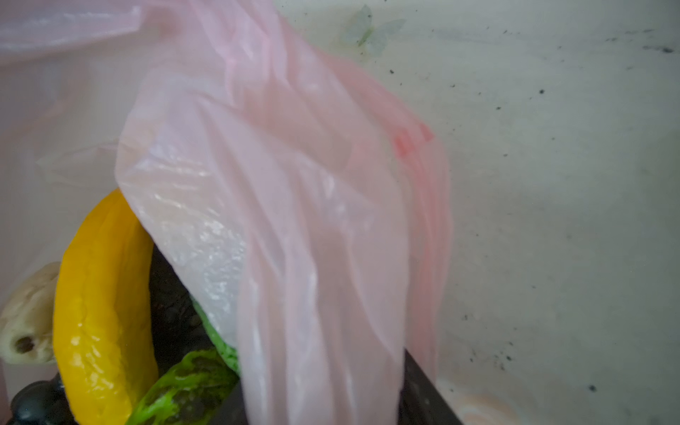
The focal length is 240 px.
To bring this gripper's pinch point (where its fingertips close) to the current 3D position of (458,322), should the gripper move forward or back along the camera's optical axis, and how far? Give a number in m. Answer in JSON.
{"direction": "forward", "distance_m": 0.027}

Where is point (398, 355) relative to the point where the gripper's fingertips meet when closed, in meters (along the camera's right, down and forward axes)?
(0.021, -0.013, -0.021)

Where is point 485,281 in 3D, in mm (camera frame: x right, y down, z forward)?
(78, 27, 121)

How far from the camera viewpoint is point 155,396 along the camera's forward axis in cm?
9.8

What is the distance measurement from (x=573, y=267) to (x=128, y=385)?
0.210 m

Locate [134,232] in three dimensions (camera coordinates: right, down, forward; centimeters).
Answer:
(-10.0, 0.3, 12.0)

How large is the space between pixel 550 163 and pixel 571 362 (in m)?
0.088

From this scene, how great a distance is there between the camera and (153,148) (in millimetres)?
82

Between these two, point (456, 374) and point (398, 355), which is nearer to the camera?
point (398, 355)

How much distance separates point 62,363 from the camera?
103 millimetres

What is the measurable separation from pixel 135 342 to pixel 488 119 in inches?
8.42

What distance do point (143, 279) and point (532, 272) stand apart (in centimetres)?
19.3

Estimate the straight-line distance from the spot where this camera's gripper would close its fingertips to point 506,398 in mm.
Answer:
85

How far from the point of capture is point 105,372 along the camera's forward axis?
0.339ft

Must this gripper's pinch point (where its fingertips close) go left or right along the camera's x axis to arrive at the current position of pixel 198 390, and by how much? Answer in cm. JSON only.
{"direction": "left", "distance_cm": 5.5}

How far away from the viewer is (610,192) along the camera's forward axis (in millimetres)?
113

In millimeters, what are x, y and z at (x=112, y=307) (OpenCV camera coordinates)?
(-99, 34, 106)

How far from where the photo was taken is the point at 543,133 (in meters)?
0.127

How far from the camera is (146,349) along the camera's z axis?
0.380ft

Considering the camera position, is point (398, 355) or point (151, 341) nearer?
point (398, 355)

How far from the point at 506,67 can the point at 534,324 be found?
5.27 inches

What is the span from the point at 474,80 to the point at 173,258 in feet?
0.592

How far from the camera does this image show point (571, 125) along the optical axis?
124 millimetres

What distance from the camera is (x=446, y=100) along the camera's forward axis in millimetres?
148
